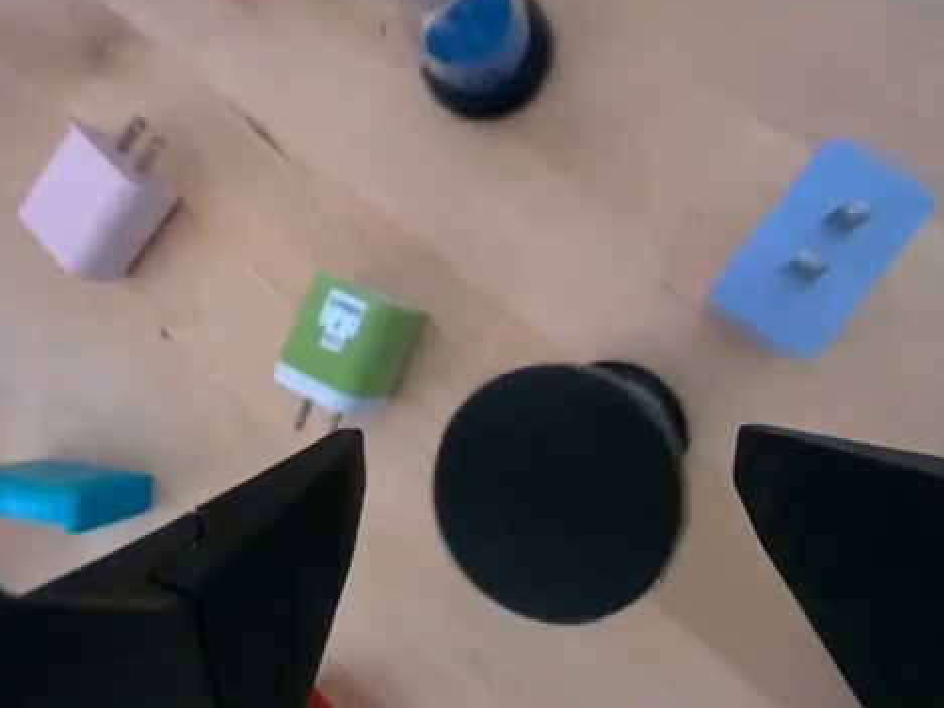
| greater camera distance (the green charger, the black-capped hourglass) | The green charger |
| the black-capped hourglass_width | 4.4 cm |
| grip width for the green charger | 3.9 cm |
